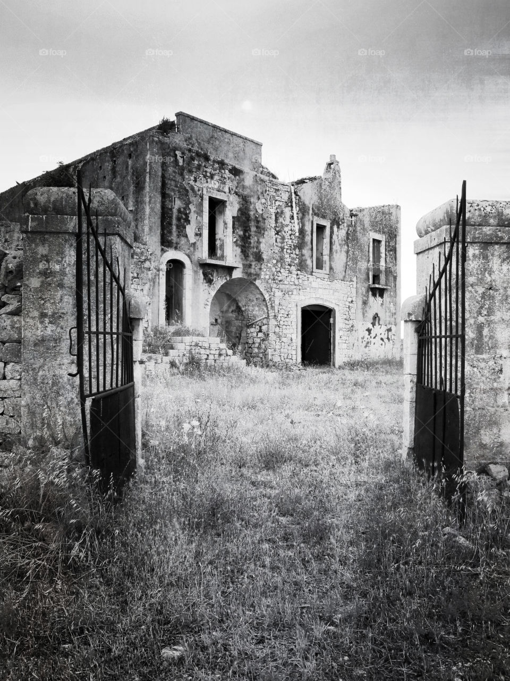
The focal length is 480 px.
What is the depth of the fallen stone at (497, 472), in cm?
401.2
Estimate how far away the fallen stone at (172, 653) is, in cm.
212.7
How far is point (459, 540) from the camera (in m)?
3.129
